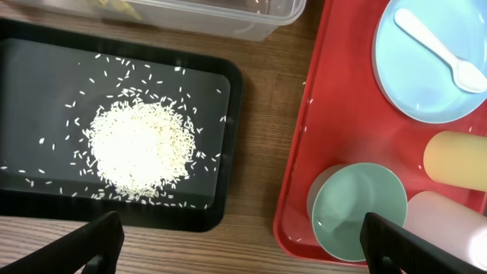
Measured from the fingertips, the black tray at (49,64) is 29.0cm away.
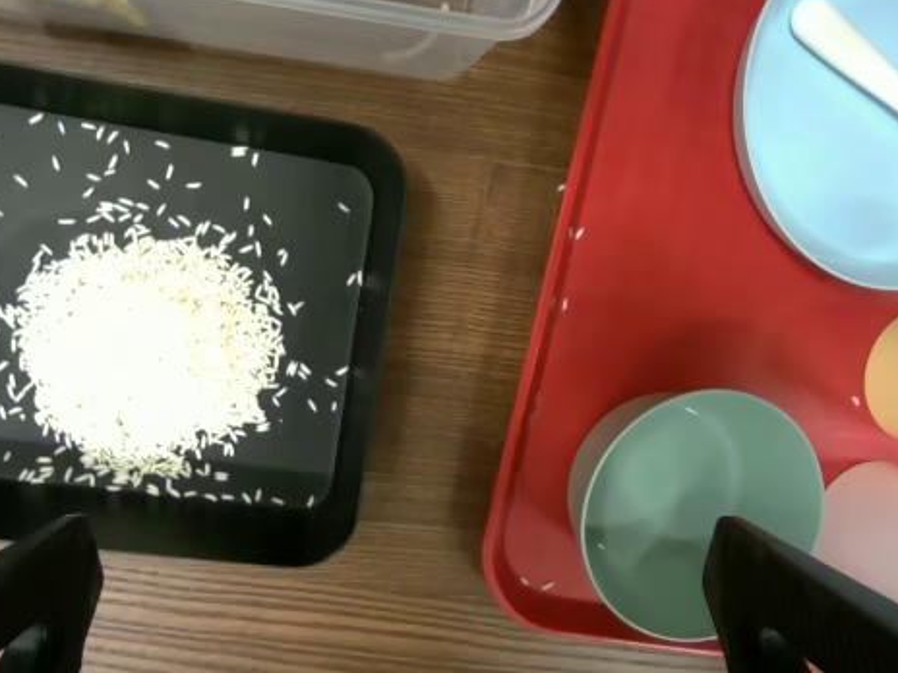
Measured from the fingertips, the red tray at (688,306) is 27.2cm away.
